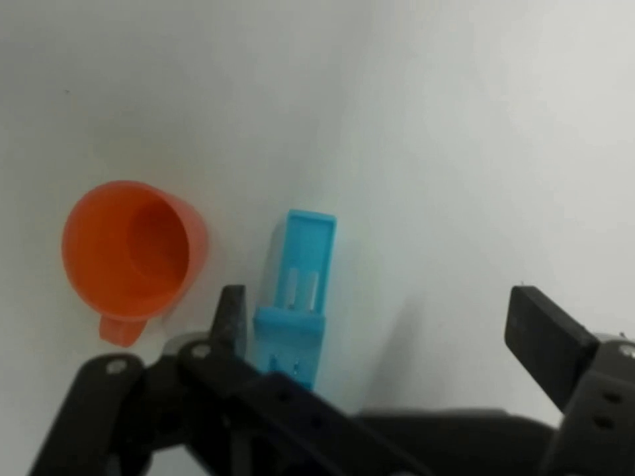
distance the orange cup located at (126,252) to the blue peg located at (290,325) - 9.3 centimetres
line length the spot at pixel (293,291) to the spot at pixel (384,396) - 6.9 centimetres
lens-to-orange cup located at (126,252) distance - 22.9 centimetres
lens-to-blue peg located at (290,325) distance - 19.5 centimetres
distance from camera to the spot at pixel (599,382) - 10.0 centimetres
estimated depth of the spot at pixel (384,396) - 23.4 centimetres
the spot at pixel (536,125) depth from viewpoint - 21.3 centimetres
